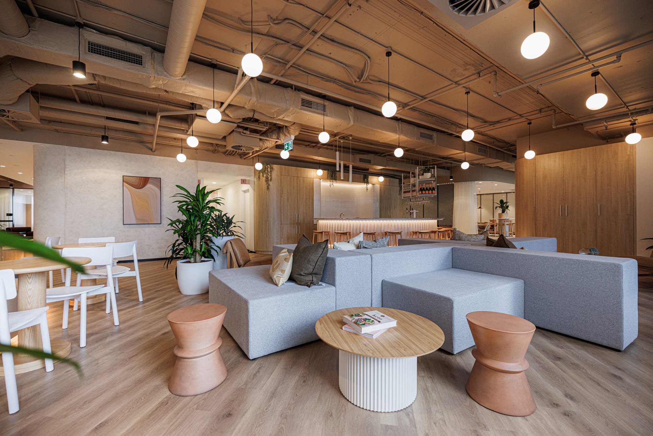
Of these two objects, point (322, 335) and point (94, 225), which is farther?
point (94, 225)

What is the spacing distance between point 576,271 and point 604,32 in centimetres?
280

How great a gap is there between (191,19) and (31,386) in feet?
11.0

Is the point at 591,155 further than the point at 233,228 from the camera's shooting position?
No

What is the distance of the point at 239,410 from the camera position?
1887 mm

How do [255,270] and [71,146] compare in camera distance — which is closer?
[255,270]

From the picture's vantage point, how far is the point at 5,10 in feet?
9.25

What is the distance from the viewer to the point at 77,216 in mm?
7164

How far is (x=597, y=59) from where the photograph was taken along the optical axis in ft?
12.2

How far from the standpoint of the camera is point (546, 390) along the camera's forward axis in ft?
6.71

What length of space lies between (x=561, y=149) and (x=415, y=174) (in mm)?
3999

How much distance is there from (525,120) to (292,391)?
7764 millimetres

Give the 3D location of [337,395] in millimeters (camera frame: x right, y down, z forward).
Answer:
(75, 1224, 2027)

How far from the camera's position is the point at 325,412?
186 cm

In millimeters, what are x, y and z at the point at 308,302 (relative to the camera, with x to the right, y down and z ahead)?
(-170, 775, 2707)

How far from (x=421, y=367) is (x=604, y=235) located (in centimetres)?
664

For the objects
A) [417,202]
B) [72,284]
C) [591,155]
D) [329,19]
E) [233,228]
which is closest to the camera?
[329,19]

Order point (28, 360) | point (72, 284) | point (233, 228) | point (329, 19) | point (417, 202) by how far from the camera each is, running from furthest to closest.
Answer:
point (417, 202), point (233, 228), point (72, 284), point (329, 19), point (28, 360)

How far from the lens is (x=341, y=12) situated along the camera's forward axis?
331 centimetres

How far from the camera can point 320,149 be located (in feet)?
32.2

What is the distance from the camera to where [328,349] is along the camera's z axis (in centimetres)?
267

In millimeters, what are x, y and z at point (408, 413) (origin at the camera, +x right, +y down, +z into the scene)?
(521, 1232, 1856)

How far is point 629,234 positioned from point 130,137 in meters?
11.6
